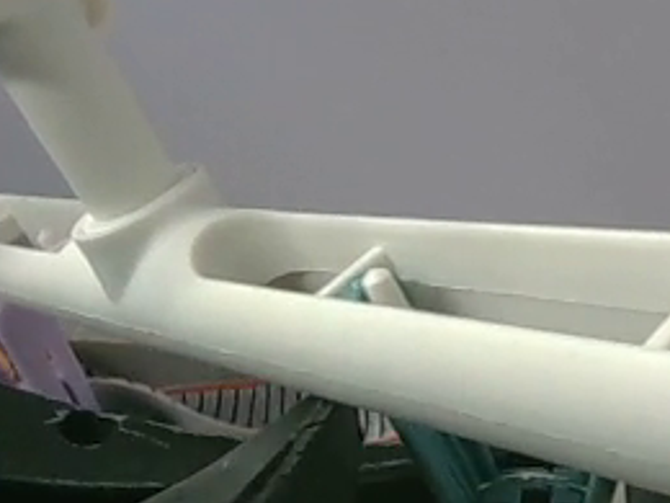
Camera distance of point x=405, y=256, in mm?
127 millimeters
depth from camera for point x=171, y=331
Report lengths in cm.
14.9 centimeters
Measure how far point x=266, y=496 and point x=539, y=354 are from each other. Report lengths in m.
0.032 meters
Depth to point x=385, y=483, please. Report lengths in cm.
15.9 centimeters
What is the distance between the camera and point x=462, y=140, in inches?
24.7 inches
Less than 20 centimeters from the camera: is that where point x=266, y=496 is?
yes
